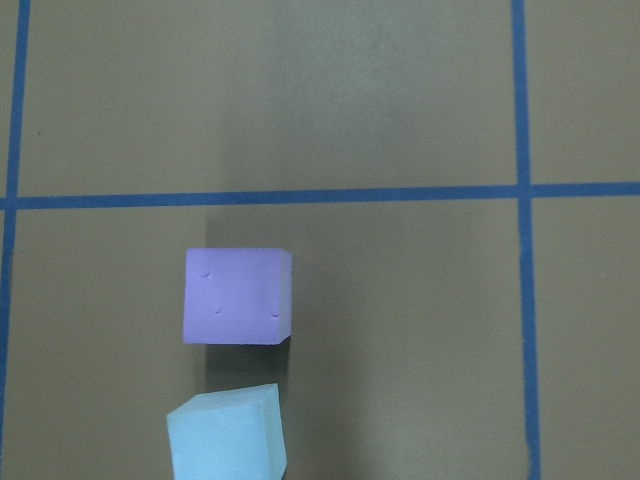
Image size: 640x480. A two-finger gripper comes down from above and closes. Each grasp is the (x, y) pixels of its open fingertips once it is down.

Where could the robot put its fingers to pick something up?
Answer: [[245, 354], [252, 236]]

